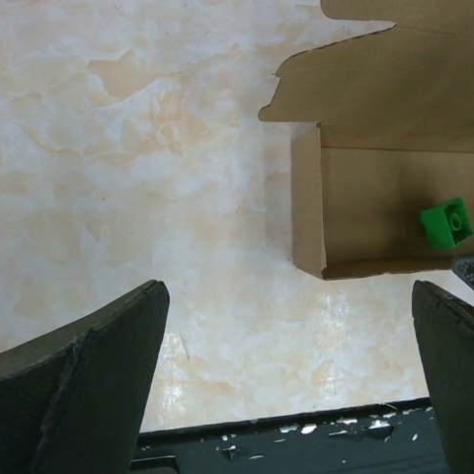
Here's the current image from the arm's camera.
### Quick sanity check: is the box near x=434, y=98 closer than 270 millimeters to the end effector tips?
Yes.

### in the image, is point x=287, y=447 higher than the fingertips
No.

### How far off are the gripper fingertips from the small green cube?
~209 millimeters.

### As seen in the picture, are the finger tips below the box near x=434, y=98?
Yes.

